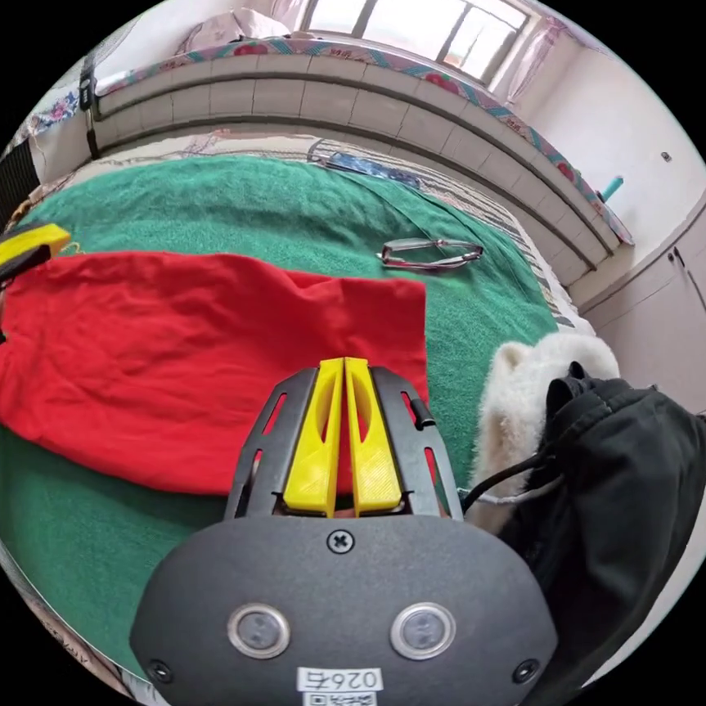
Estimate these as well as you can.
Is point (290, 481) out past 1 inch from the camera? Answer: yes
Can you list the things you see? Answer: I see a red cloth, a green cover, a pair of glasses, a fluffy white item, a black fabric item, a window and yellow-tipped grippers.
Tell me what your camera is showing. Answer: A gripper is held over a red cloth spread on a green cover, with glasses and other items nearby and a window at the back of the room.
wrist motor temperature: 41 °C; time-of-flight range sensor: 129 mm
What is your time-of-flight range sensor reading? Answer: 129 mm
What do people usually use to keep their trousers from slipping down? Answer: A belt
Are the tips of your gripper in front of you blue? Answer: No, the gripper tips are yellow.
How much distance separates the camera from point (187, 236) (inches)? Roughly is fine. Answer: approximately 8 inches
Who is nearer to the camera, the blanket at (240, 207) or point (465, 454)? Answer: point (465, 454)
